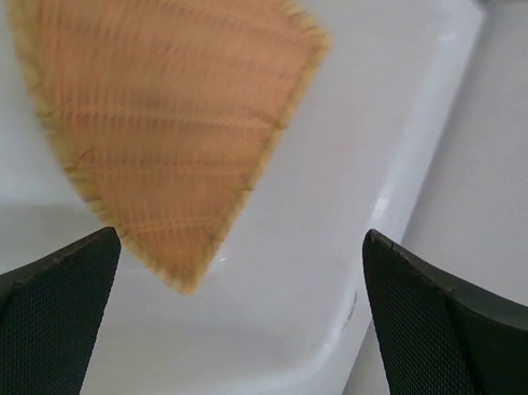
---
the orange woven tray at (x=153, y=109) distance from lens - 0.272 m
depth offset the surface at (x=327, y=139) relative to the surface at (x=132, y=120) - 0.183 m
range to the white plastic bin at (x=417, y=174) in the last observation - 0.610 m
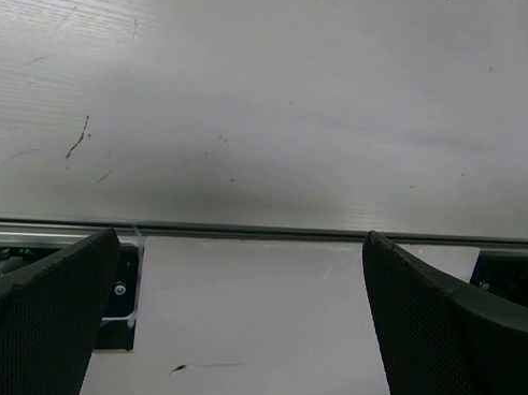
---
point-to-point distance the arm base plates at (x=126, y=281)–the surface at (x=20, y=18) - 0.236 m
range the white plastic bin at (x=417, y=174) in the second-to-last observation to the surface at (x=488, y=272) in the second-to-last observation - 0.169 m
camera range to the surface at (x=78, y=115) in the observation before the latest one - 0.231 m
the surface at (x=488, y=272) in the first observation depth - 0.600 m
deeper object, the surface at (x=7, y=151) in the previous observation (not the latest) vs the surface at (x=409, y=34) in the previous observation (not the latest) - The surface at (x=409, y=34) in the previous observation (not the latest)
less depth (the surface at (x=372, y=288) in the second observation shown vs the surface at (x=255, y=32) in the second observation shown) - The surface at (x=372, y=288) in the second observation shown
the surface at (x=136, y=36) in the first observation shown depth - 0.246 m
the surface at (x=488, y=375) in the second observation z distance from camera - 0.068 m
